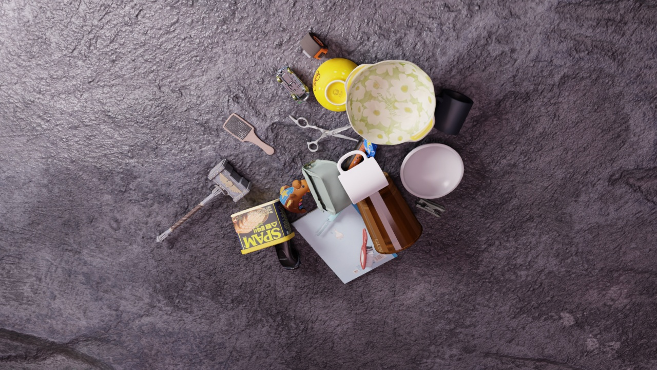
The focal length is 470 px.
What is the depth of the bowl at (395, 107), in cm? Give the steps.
Edge pixels: (346, 102), (436, 102)
True size ≈ 19.4 cm
Size in pixels = 436 − 346 = 90 px
Distance from the camera = focal length × true size ÷ size in pixels = 470 × 19.4 ÷ 90 = 101.3 cm
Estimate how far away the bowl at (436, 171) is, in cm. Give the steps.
Edge pixels: (400, 171), (463, 171)
True size ≈ 15.4 cm
Size in pixels = 463 − 400 = 63 px
Distance from the camera = focal length × true size ÷ size in pixels = 470 × 15.4 ÷ 63 = 114.9 cm
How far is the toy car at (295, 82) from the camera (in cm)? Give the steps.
Edge pixels: (278, 69), (306, 100)
True size ≈ 9.2 cm
Size in pixels = √((306 − 278)² + (100 − 69)²) = 42 px
Distance from the camera = focal length × true size ÷ size in pixels = 470 × 9.2 ÷ 42 = 103.0 cm
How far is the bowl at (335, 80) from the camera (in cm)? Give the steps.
Edge pixels: (340, 57), (327, 109)
True size ≈ 11.7 cm
Size in pixels = √((340 − 327)² + (109 − 57)²) = 54 px
Distance from the camera = focal length × true size ÷ size in pixels = 470 × 11.7 ÷ 54 = 101.8 cm
